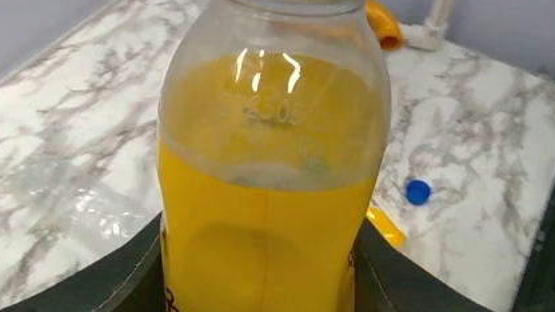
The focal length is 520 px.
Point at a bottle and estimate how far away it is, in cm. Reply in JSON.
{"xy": [276, 96], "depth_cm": 7.8}
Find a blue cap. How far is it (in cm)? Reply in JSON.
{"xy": [419, 191], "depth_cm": 63.4}
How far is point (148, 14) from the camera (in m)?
0.84
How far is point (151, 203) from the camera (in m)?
0.61
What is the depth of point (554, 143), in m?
0.71
